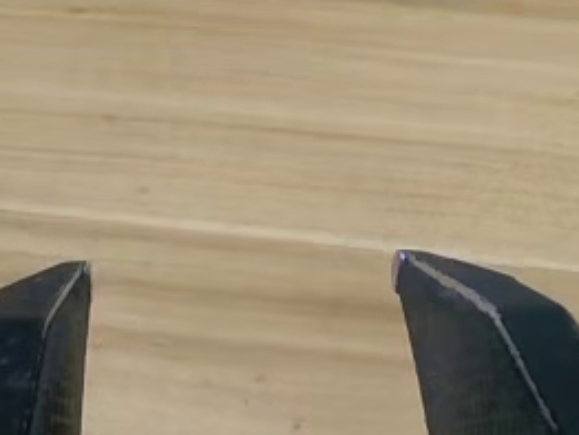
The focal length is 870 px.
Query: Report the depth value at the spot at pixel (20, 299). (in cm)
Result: 8.3cm
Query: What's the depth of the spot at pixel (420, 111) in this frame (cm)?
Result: 28.8cm
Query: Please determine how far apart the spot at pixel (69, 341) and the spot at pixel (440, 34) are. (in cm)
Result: 24.1cm
